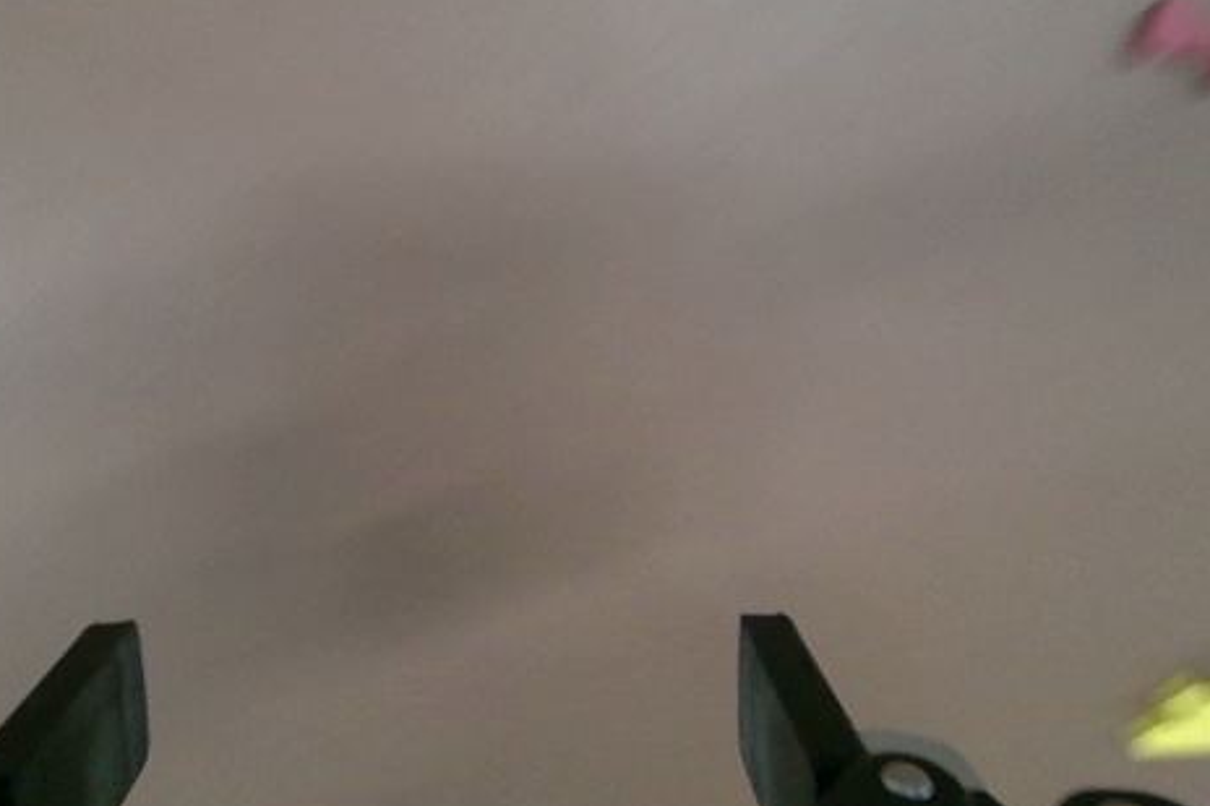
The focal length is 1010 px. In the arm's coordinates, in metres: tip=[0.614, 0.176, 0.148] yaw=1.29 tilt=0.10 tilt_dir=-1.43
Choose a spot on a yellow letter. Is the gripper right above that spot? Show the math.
Yellow letter: at (1198, 710)
Spot straight below the gripper: (515, 378)
Offset right in the picture ≈ 0.216 m
Offset up in the picture ≈ -0.108 m
Picture right, in the arm's axes = (cos(yaw), sin(yaw)) = (cos(1.29), sin(1.29)) = (0.277, 0.961)
Picture up, in the arm's axes = (-sin(yaw), cos(yaw)) = (-0.961, 0.277)
Move = offset right × picture right + offset up × picture up = 0.216 × (0.277, 0.961) + (-0.108) × (-0.961, 0.277) = (0.164, 0.178) m
Target = tip + move = (0.614, 0.176) + (0.164, 0.178) = (0.778, 0.354) m
Distance to move = √(0.164² + 0.178²) = 0.242 m
Lined up (within 0.02 m)? 0.242 ≥ 0.02, so no
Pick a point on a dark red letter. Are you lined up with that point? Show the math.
Dark red letter: at (1203, 43)
Spot straight below the gripper: (515, 378)
Offset right in the picture ≈ 0.199 m
Offset up in the picture ≈ 0.101 m
Picture right, in the arm's axes = (cos(yaw), sin(yaw)) = (cos(1.29), sin(1.29)) = (0.277, 0.961)
Picture up, in the arm's axes = (-sin(yaw), cos(yaw)) = (-0.961, 0.277)
Move = offset right × picture right + offset up × picture up = 0.199 × (0.277, 0.961) + 0.101 × (-0.961, 0.277) = (-0.042, 0.219) m
Target = tip + move = (0.614, 0.176) + (-0.042, 0.219) = (0.572, 0.395) m
Distance to move = √((-0.042)² + 0.219²) = 0.223 m
Lined up (within 0.02 m)? 0.223 ≥ 0.02, so no
